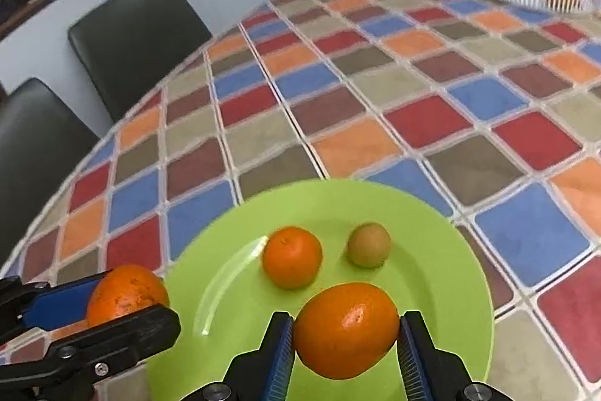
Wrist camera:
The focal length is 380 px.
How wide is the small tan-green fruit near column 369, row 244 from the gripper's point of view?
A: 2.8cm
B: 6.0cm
A: 2.8cm

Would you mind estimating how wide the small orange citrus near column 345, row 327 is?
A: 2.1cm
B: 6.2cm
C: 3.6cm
C: 3.6cm

